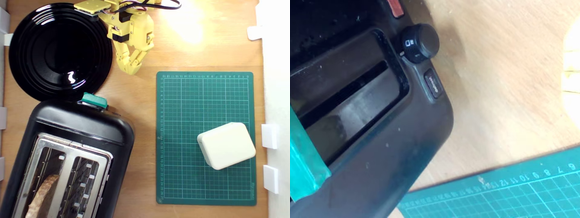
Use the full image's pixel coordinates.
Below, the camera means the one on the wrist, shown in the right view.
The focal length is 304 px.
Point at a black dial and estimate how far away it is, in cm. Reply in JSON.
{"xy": [420, 43], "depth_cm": 29.1}
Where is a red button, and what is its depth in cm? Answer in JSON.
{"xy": [393, 2], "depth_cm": 30.4}
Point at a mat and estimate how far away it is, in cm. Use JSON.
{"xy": [529, 189], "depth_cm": 37.9}
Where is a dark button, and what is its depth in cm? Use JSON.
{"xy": [433, 82], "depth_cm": 32.3}
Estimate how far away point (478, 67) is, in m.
0.34
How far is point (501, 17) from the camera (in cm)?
30.3
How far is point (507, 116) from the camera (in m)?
0.35
